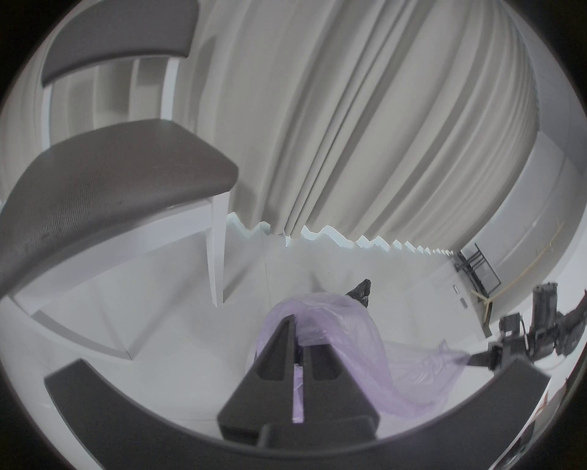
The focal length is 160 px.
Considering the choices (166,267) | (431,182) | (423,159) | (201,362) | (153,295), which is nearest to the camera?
(201,362)

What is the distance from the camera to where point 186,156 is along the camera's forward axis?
0.155 meters

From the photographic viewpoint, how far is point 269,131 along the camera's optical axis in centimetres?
43.4

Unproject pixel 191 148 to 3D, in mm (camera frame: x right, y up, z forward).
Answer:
(-139, 119, 174)

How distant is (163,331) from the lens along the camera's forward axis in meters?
0.326

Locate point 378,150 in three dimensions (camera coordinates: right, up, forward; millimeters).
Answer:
(366, 371, 584)

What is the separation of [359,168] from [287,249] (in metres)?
0.489

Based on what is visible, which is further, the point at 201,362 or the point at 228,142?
the point at 228,142

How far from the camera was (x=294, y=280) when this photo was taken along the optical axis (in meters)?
0.632

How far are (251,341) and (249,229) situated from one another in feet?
1.478

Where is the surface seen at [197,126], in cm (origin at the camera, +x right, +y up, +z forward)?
(-30.9, 35.2, 39.3)

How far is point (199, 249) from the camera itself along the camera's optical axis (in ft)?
1.847

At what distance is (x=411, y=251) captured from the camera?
1247 mm

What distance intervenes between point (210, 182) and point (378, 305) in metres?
0.834

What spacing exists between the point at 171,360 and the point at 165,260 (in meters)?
0.338

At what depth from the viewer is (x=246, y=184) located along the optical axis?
1.936ft

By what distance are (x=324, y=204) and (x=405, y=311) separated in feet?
2.439

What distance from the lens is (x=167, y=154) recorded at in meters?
0.146

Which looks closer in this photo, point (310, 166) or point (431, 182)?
point (310, 166)

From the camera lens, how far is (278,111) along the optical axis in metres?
0.390

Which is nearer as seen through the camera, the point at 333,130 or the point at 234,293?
the point at 333,130

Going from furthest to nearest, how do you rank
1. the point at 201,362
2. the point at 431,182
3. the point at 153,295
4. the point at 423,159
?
the point at 431,182 > the point at 423,159 > the point at 153,295 > the point at 201,362

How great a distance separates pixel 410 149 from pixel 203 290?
1.002m
